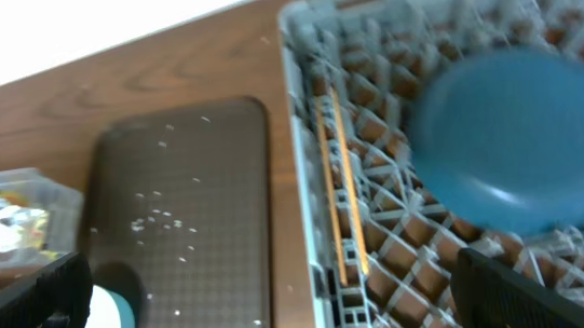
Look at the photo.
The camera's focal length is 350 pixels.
From the camera's viewpoint, the farther of the surface at (540, 268) and the surface at (561, 160) is the surface at (540, 268).
Relative to the camera, the surface at (514, 100) sits at a depth of 335 mm.
In this image, the depth of the surface at (419, 175) is roughly 372 mm.
From the look of it, the surface at (80, 137) is 594 mm from the camera.
The surface at (494, 160) lies at roughly 325 mm from the camera.
The surface at (69, 57) sits 657 mm from the camera.
